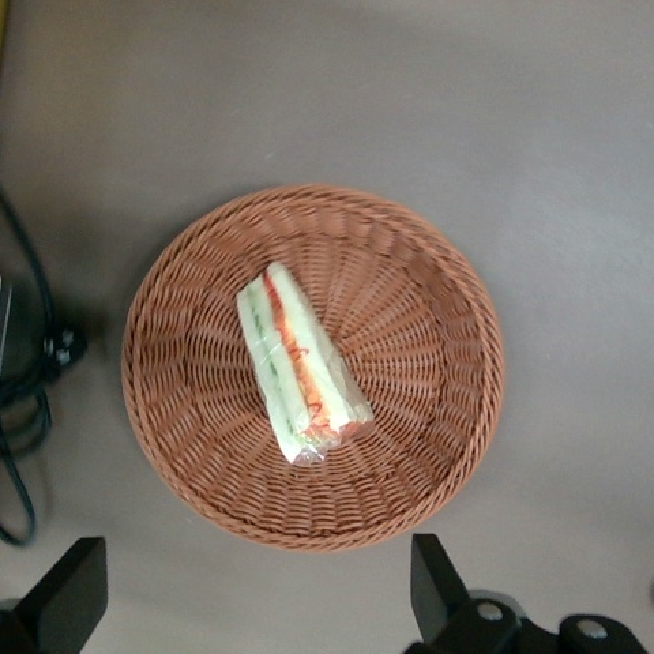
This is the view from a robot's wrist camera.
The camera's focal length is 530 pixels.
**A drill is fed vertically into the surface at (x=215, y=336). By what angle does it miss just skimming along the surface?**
86°.

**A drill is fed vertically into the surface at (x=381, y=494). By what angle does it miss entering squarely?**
59°.

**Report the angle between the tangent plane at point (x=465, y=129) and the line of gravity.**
90°.

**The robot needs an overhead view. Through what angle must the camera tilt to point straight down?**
11°.

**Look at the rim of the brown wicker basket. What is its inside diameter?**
0.27 metres.

